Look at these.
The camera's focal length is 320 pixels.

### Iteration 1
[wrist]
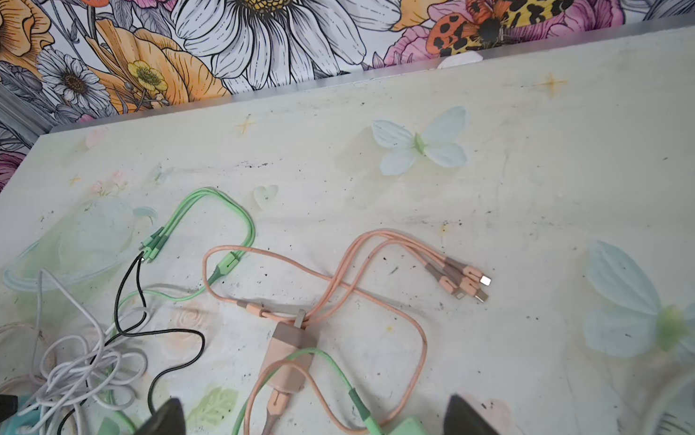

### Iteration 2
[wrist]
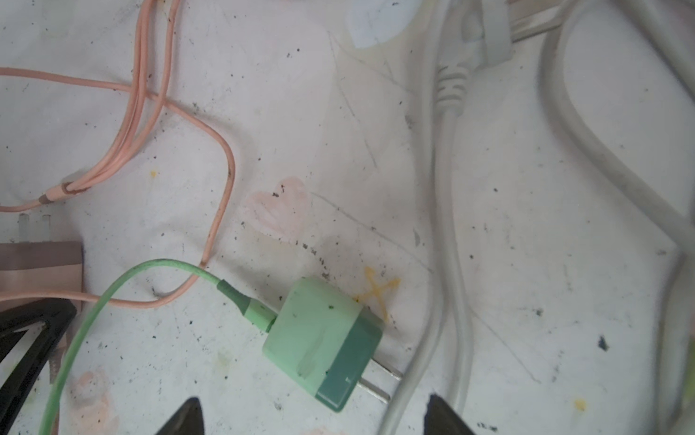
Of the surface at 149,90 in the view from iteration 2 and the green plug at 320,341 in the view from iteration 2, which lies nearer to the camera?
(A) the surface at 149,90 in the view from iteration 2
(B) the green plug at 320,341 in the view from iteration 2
B
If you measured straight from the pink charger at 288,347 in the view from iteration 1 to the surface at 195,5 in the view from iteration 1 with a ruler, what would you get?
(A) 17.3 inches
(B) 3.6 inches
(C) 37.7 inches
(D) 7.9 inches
A
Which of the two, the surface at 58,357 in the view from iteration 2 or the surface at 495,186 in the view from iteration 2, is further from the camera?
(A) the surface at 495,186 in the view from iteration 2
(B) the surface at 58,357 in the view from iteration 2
B
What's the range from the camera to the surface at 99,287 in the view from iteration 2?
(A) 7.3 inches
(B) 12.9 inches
A
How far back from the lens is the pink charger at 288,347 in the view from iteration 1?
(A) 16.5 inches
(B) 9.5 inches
B
